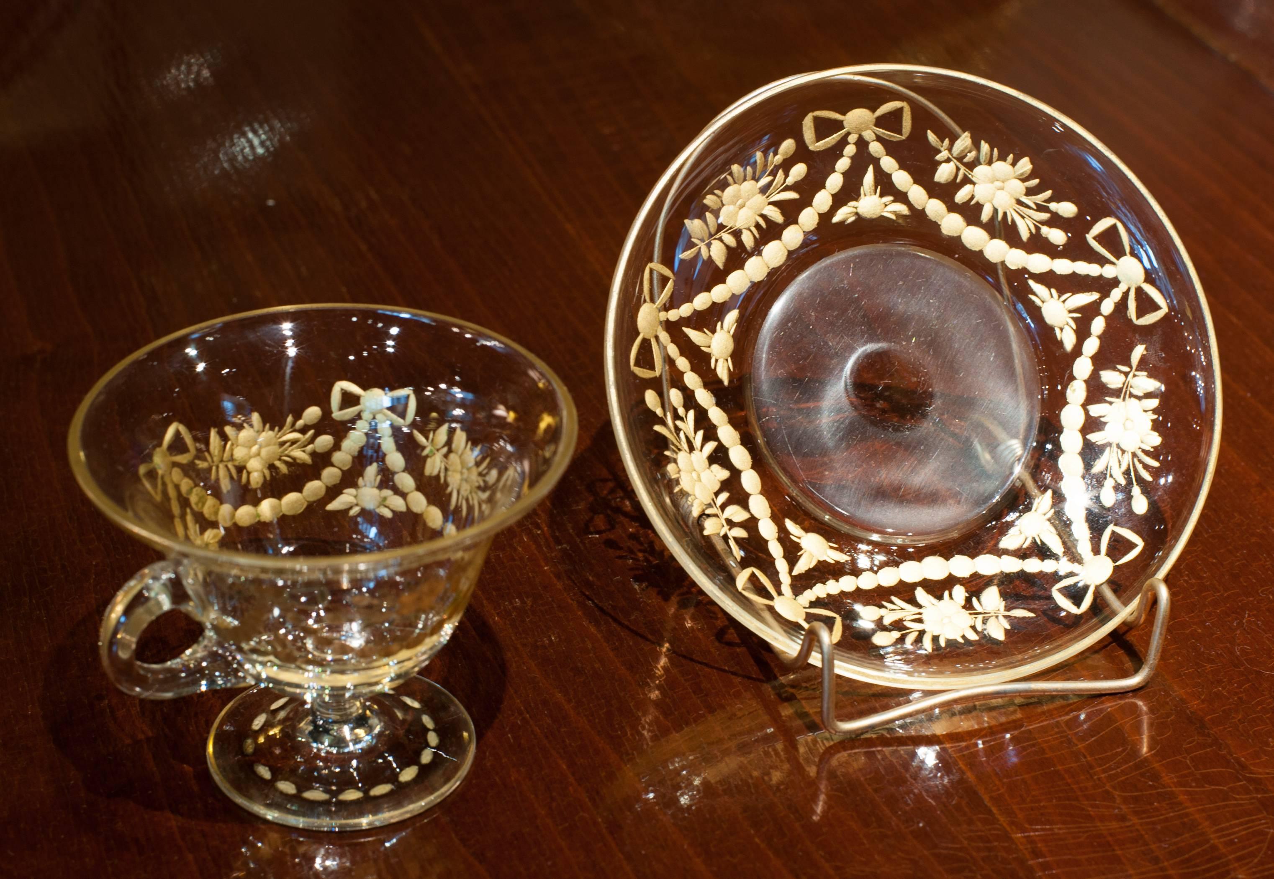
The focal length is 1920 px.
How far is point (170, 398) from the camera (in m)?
0.40
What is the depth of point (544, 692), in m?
0.42
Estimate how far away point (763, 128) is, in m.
0.45
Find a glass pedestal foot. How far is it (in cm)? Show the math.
Position in the image: (340, 754)
Opposite edges: (208, 762), (473, 747)
Apparent span = sqrt((473 - 208)**2 + (762 - 747)**2) = 265 px
Real span ~ 5.6 cm
Depth = focal length * real span / apparent span = 1920 * 5.6 / 265 = 40.6 cm
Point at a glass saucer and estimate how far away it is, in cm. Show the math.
Position in the image: (913, 376)
Opposite edges: (698, 137), (1126, 615)
Apparent span = sqrt((1126 - 698)**2 + (615 - 137)**2) = 642 px
Real span ~ 15.3 cm
Depth = focal length * real span / apparent span = 1920 * 15.3 / 642 = 45.8 cm
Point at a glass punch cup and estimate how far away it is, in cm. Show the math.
Position in the image: (317, 538)
Opposite edges: (298, 824), (337, 305)
Apparent span = sqrt((337 - 298)**2 + (824 - 305)**2) = 520 px
Real span ~ 11.0 cm
Depth = focal length * real span / apparent span = 1920 * 11.0 / 520 = 40.6 cm
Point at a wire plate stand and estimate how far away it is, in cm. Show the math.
Position in the image: (990, 692)
Opposite edges: (826, 696), (1162, 642)
Apparent span = sqrt((1162 - 826)**2 + (696 - 642)**2) = 340 px
Real span ~ 7.5 cm
Depth = focal length * real span / apparent span = 1920 * 7.5 / 340 = 42.4 cm
